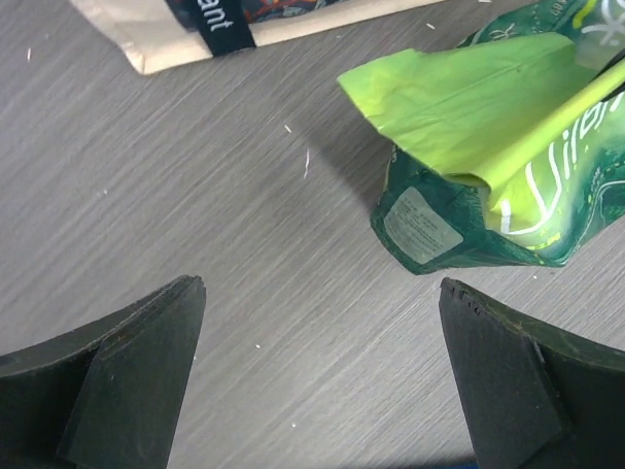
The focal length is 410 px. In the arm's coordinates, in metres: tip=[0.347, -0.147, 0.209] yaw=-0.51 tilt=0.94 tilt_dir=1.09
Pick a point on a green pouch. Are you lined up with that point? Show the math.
Green pouch: pixel (525, 135)
Going straight down, the gripper lands at: (333, 271)
Offset right in the image ≈ 0.076 m
Offset up in the image ≈ 0.055 m
Image right, in the arm's axes = (cos(yaw), sin(yaw)) = (cos(-0.51), sin(-0.51)) = (0.873, -0.488)
Image up, in the arm's axes = (-sin(yaw), cos(yaw)) = (0.488, 0.873)
Move = offset right * image right + offset up * image up = 0.076 * (0.873, -0.488) + 0.055 * (0.488, 0.873) = (0.093, 0.011) m
Target = tip + move = (0.347, -0.147) + (0.093, 0.011) = (0.440, -0.136) m
Distance to move = sqrt(0.093^2 + 0.011^2) = 0.094 m
Lined up (within 0.02 m)? 0.094 >= 0.02, so no
